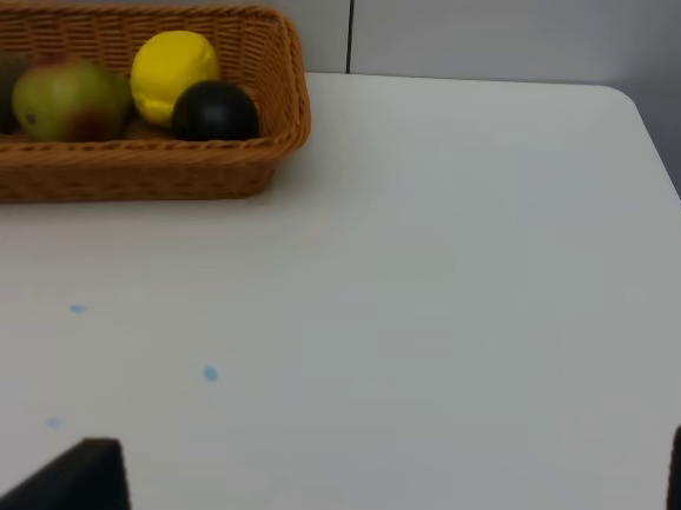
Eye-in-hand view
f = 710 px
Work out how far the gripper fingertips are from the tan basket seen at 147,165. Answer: 408 mm
